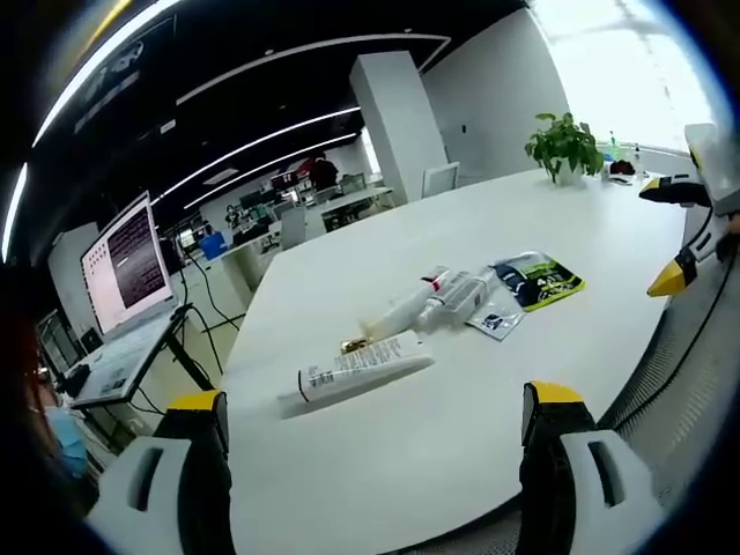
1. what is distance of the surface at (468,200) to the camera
0.94 m
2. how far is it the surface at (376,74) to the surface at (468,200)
2.55 m
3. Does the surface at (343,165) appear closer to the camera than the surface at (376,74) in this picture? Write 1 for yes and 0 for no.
0
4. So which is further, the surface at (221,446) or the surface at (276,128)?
the surface at (276,128)
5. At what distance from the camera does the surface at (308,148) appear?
4.85 m
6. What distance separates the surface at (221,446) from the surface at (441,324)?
0.30 m
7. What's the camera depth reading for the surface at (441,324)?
0.32 m
